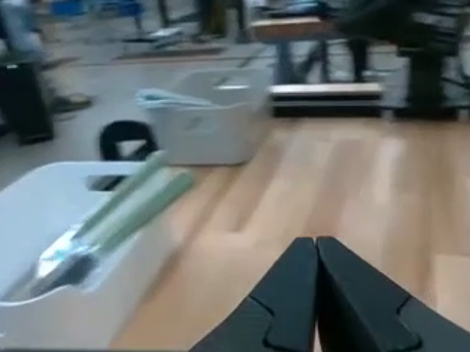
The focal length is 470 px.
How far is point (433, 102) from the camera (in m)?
0.683
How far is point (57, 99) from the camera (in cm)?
405.6
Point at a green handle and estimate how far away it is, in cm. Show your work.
Pixel: (155, 164)
Edge pixels: (75, 233), (163, 155)
Size in the image = sqrt((163 - 75)^2 + (233 - 155)^2) = 118 px
Real size ≈ 10.0 cm
Distance = focal length * real size / size in the image = 470 * 10.0 / 118 = 39.8 cm
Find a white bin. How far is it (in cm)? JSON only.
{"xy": [204, 135], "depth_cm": 59.0}
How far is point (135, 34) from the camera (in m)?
5.646
